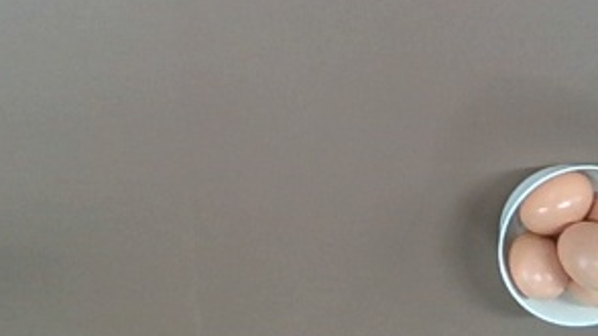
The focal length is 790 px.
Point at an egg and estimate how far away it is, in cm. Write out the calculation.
Position in the image: (560, 202)
Endpoints: (521, 223), (591, 185)
Size in pixels = √((591 - 521)² + (223 - 185)²) = 80 px
True size ≈ 5.6 cm
Depth = focal length · true size / size in pixels = 790 · 5.6 / 80 = 55.3 cm
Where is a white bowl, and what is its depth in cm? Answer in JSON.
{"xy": [560, 310], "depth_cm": 55.3}
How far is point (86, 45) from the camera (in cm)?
56.3
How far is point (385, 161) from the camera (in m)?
0.578
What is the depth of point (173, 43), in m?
0.563
